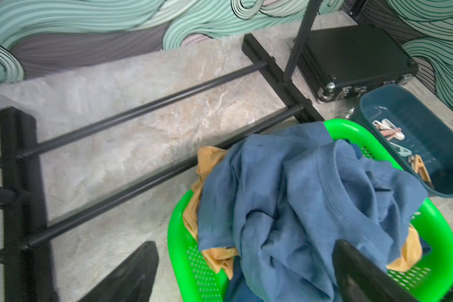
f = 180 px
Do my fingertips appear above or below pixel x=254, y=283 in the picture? Above.
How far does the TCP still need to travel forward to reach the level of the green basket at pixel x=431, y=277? 8.4 centimetres.
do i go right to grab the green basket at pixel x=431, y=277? yes
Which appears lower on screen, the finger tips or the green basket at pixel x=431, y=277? The green basket at pixel x=431, y=277.
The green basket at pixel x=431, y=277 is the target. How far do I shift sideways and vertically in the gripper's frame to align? 26.0 centimetres to the right, 18.2 centimetres down.
